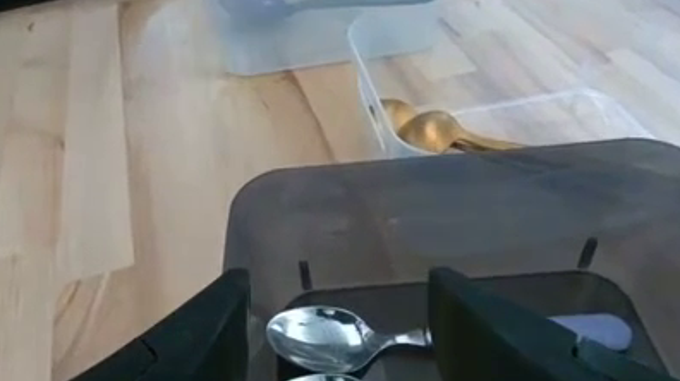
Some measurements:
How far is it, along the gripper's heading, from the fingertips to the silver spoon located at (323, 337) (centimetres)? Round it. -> Around 12 cm
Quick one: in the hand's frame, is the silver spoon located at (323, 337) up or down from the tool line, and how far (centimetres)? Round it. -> 10 cm down
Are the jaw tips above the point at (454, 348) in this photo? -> Yes
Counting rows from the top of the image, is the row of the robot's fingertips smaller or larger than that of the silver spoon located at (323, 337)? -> Smaller
